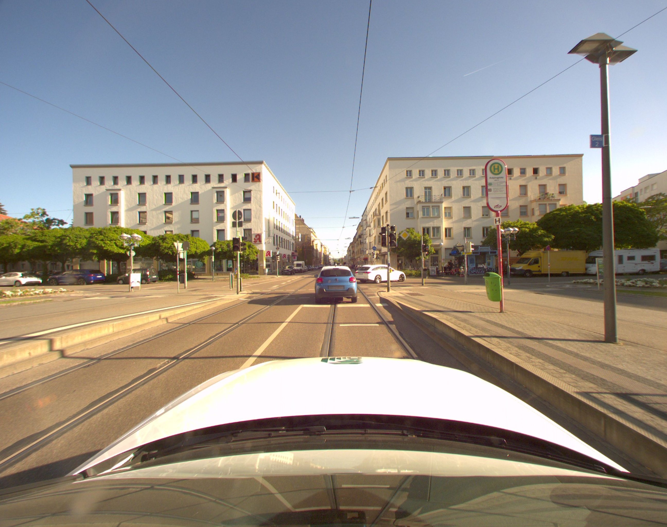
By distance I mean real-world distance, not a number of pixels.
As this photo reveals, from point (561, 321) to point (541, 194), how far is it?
4484cm

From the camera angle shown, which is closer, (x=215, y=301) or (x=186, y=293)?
(x=215, y=301)

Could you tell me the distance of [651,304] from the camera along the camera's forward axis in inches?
334

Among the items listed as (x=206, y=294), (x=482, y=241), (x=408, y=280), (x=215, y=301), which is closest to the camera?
(x=215, y=301)

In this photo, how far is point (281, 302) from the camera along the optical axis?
10405 millimetres

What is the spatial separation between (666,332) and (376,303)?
22.3 feet

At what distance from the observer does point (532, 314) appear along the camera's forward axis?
616 centimetres

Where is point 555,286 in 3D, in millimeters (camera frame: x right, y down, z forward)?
(12645, 1418, 14537)

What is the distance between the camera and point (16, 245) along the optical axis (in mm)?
27235

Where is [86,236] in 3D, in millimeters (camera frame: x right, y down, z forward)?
(-27277, -2713, 27040)

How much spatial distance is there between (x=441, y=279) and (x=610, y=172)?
21.8 m

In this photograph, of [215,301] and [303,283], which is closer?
[215,301]

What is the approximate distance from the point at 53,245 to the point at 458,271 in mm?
44313

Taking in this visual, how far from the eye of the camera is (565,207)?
3240cm

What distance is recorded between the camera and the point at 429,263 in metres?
39.0

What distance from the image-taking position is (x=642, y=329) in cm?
488

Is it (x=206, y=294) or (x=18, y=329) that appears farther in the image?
(x=206, y=294)

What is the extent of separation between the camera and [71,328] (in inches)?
197

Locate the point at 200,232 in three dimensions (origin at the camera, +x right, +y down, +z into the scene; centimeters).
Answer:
(-2175, -459, 3939)

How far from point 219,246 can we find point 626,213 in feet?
150

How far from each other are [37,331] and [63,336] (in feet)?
3.55

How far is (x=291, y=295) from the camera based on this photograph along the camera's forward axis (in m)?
13.0

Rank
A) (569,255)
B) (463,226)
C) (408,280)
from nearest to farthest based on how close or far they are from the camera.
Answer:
(408,280), (569,255), (463,226)
